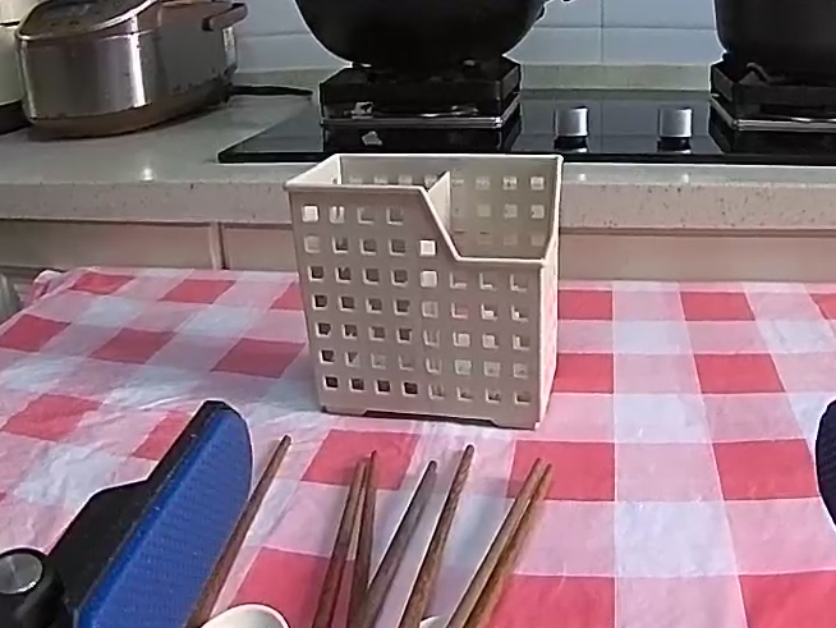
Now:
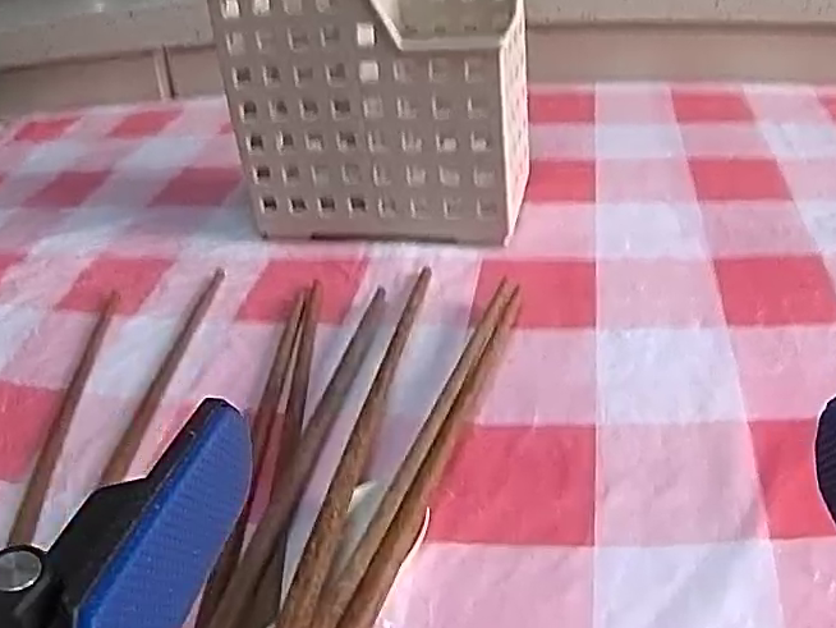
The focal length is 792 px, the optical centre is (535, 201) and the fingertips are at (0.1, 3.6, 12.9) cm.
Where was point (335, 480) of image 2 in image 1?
[405, 615]
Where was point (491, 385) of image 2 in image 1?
[529, 545]
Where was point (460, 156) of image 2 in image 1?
[502, 353]
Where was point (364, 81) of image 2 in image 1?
[424, 285]
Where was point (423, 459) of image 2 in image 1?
[476, 601]
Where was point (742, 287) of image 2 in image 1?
[737, 467]
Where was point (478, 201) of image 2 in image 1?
[515, 391]
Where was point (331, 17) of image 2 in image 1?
[398, 229]
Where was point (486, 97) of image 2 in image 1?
[528, 306]
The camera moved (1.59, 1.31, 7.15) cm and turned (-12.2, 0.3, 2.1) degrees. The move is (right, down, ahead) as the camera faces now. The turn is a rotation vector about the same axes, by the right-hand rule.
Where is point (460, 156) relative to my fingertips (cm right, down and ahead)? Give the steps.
In image 1: (502, 353)
Lens distortion: small
Corrected for the turn = (502, 353) rotated by (12.2, -0.3, -2.1) degrees = (501, 184)
Parallax in x = 501 - 460 = 41 px
Pixels from centre = 501 - 535 = -34 px
Depth = (focal length × move right - pixels from centre × move ahead) / parallax = (792 × 1.59 - (-34) × 7.15) / 41 = (1259.28 - (-243.1)) / 41 = 1502.38 / 41 = 36.6 cm
Right of the camera = (x - centre x) × depth / focal length = (460 - 535) × 36.6 / 792 = -3.5 cm
Down from the camera = (y - centre y) × depth / focal length = (156 - 201) × 36.6 / 792 = -2.1 cm
Offset = (right, down, depth) - fingertips = (-3.5, -2.1, 36.6) - (0.1, 3.6, 12.9) = (-3.6, -5.7, 23.7) cm
Between the fingers? no
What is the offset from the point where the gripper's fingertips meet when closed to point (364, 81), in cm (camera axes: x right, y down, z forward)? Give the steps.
In image 1: (424, 285)
Lens distortion: small
Corrected for the turn = (424, 285) rotated by (12.2, -0.3, -2.1) degrees = (420, 120)
Parallax in x = 420 - 364 = 56 px
Pixels from centre = 420 - 535 = -115 px
Depth = (focal length × move right - pixels from centre × move ahead) / parallax = (792 × 1.59 - (-115) × 7.15) / 56 = (1259.28 - (-822.25)) / 56 = 2081.53 / 56 = 37.2 cm
Right of the camera ≈ -8.2 cm
Down from the camera ≈ -5.8 cm
Offset = (right, down, depth) - fingertips = (-8.2, -5.8, 37.2) - (0.1, 3.6, 12.9) = (-8.3, -9.4, 24.3) cm
Between the fingers? no
